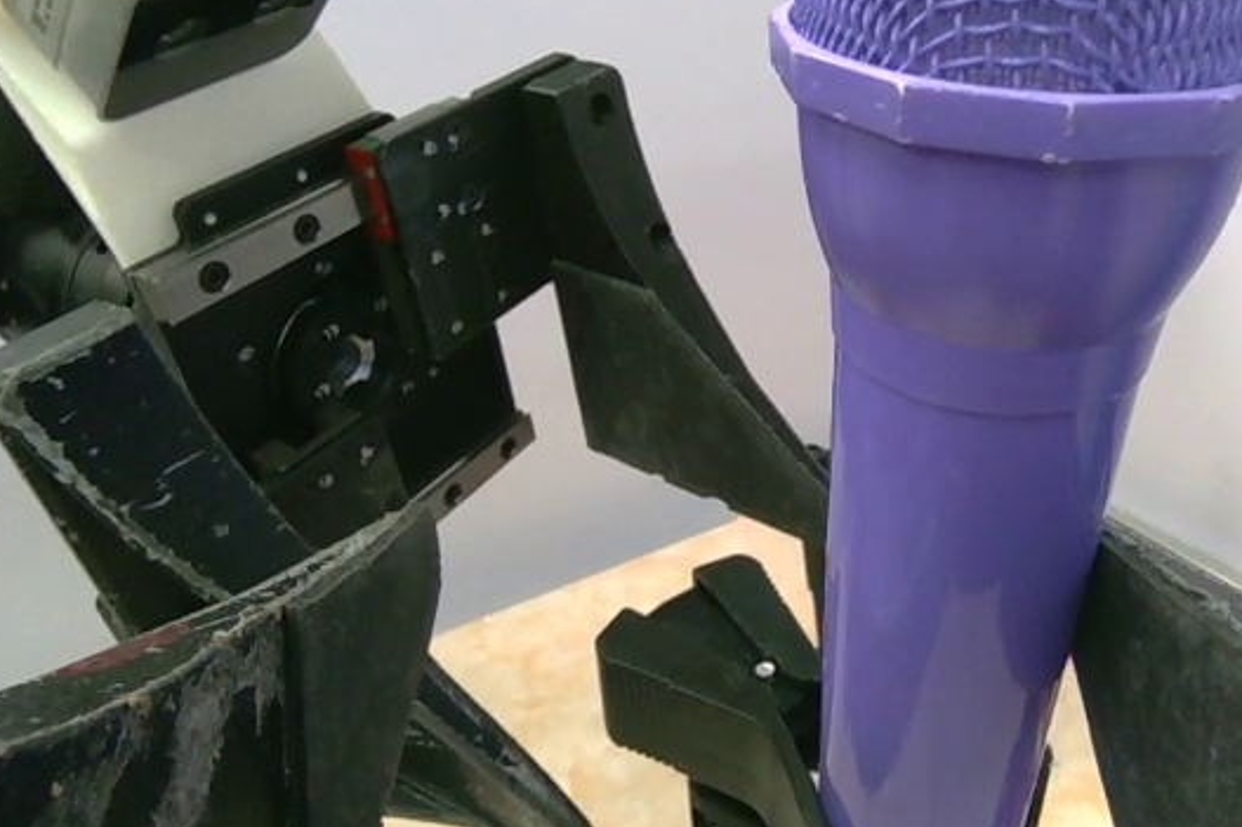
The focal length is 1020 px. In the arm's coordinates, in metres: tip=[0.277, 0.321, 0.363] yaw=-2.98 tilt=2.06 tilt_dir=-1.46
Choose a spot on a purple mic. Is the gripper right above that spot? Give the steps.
Purple mic: pixel (1042, 67)
Where the gripper would land: (776, 791)
Error right in the image ≈ 0.030 m
Error up in the image ≈ -0.047 m (measured in the arm's xy plane; from this camera angle, the point appears above the landing spot)
Image right, in the arm's axes = (cos(yaw), sin(yaw)) = (cos(-2.98), sin(-2.98)) = (-0.987, -0.161)
Image up, in the arm's axes = (-sin(yaw), cos(yaw)) = (0.161, -0.987)
Move = error right × image right + error up × image up = 0.030 × (-0.987, -0.161) + (-0.047) × (0.161, -0.987) = (-0.037, 0.042) m
Goal = tip + move = (0.277, 0.321) + (-0.037, 0.042) = (0.240, 0.363) m
Length of the move = √((-0.037)² + 0.042²) = 0.056 m
Lined up (within 0.02 m)? 0.056 ≥ 0.02, so no
